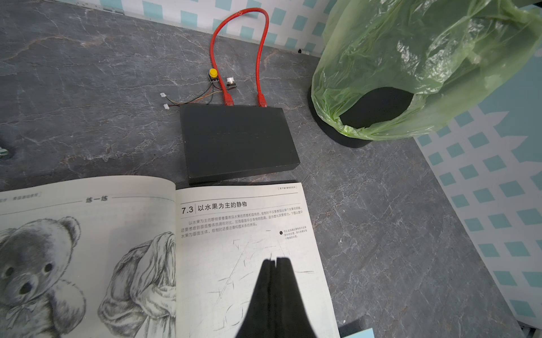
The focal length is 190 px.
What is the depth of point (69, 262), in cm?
14.8
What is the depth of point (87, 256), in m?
0.152
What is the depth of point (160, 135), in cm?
25.2
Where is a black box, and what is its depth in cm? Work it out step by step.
Location: (238, 139)
Edge pixels: (184, 144), (289, 131)
Size in pixels = √((289 − 184)² + (144 − 131)²) = 106 px
Actual size ≈ 15.9 cm
Distance from the camera = focal length × actual size ÷ size in pixels = 190 × 15.9 ÷ 106 = 28.5 cm
